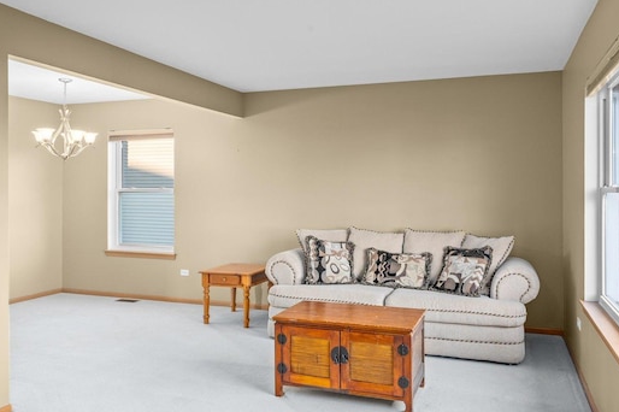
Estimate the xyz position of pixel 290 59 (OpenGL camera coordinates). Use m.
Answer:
(-0.17, 1.34, -4.91)

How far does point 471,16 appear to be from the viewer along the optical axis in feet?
12.0

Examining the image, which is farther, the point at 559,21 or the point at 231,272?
the point at 231,272

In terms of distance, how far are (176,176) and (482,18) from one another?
14.5 feet

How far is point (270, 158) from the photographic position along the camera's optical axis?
6405 millimetres

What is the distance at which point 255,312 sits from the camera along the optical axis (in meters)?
6.23

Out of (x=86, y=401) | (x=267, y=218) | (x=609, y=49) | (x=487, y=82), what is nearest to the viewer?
(x=609, y=49)

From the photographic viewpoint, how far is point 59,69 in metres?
3.97

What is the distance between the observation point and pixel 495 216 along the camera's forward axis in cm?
540

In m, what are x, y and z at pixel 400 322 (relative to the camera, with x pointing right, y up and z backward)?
(0.59, -0.75, -3.34)

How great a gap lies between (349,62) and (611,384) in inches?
136

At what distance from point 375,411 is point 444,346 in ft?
4.42

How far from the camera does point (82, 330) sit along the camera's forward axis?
5.38m

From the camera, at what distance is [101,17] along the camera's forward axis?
12.4 ft

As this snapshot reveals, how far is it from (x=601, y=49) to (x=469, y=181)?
2.44 m

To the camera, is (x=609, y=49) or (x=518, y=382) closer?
(x=609, y=49)

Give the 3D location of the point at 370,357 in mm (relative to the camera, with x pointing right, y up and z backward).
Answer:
(385, -954, -3280)

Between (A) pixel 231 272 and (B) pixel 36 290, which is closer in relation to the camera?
(A) pixel 231 272

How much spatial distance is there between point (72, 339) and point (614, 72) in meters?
4.95

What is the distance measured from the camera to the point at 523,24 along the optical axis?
384cm

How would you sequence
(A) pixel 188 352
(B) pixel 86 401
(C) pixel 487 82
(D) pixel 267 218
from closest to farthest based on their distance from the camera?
(B) pixel 86 401
(A) pixel 188 352
(C) pixel 487 82
(D) pixel 267 218

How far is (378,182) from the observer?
588 cm

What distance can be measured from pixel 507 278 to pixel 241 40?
9.71ft
